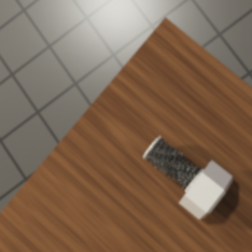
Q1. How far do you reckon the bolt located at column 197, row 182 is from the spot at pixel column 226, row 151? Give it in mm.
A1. 41 millimetres

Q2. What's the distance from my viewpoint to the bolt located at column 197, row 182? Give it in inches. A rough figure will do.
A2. 10 inches

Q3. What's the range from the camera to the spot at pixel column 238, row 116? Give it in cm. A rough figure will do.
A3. 29 centimetres

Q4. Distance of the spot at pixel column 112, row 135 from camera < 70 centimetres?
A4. yes

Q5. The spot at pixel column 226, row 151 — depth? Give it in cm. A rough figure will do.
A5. 29 centimetres

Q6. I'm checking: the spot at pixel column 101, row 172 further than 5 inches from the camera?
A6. yes

